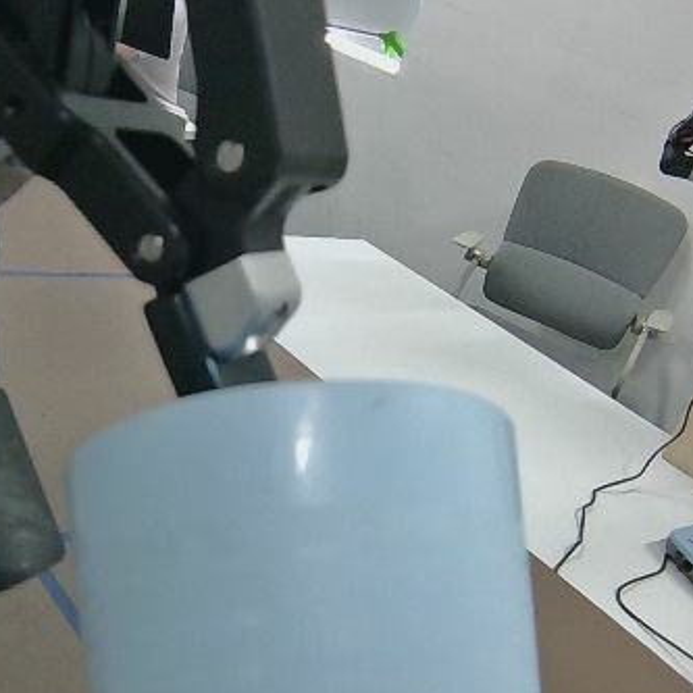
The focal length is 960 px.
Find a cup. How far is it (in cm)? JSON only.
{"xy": [304, 558], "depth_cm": 11.7}
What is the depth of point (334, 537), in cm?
11.7
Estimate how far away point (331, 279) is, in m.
1.589
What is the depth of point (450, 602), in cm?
12.2
